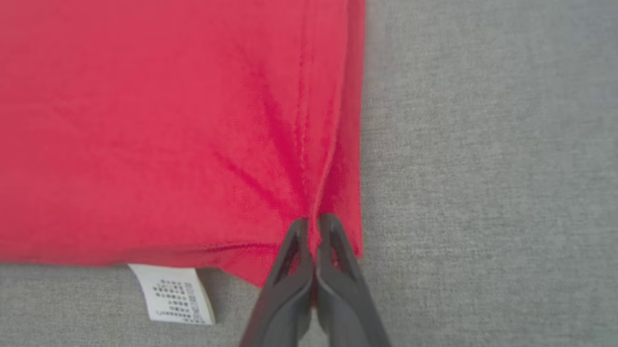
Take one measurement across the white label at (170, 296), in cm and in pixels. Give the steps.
True span ≈ 1.9 cm
Edge pixels: (169, 322), (173, 268)
Span in pixels = √((173 - 169)² + (322 - 268)²) = 54 px
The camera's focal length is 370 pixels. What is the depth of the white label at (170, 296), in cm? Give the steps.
Depth = focal length · true span / span in pixels = 370 · 1.9 / 54 = 13.0 cm
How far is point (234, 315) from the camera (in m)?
0.124
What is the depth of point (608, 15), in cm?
12.1
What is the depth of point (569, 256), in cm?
10.2
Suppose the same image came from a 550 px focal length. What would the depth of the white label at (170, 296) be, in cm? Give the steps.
Depth = focal length · true span / span in pixels = 550 · 1.9 / 54 = 19.4 cm
